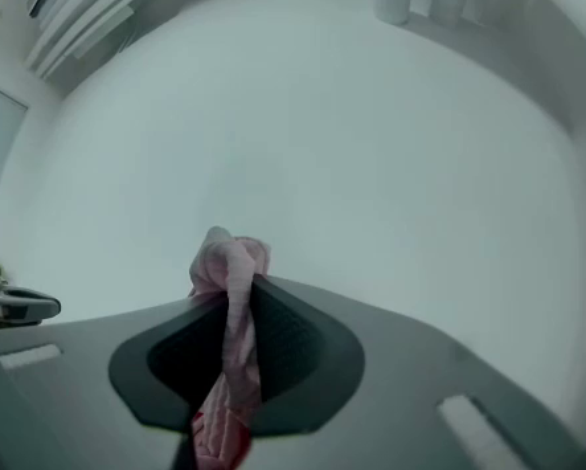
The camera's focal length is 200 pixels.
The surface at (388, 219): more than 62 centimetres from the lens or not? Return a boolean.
false
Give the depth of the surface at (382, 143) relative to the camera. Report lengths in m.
0.379
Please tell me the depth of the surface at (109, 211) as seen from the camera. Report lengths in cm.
45.2
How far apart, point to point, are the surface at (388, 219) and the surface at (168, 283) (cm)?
47.8
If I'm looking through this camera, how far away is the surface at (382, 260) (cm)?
36.6
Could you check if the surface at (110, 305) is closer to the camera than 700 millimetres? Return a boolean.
true
